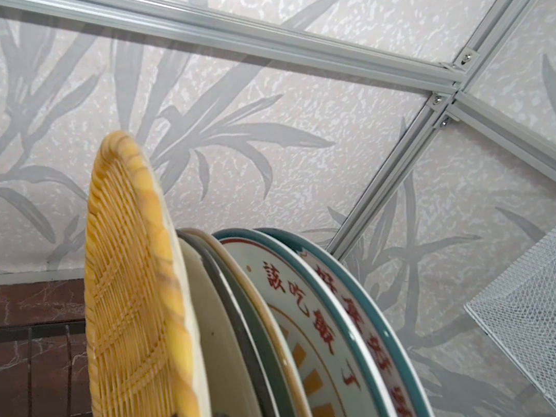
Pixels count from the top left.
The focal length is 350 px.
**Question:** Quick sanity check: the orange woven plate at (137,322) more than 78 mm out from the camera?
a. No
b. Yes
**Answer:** b

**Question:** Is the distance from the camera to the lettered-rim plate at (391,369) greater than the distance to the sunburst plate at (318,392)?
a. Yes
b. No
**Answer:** b

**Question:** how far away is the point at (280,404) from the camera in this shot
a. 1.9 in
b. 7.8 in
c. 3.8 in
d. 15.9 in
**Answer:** c

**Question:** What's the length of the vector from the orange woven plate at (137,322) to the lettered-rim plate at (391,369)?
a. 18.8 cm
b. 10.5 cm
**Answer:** b

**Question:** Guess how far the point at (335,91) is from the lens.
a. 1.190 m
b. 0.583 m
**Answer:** b

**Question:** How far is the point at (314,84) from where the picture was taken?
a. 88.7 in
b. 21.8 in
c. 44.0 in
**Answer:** b

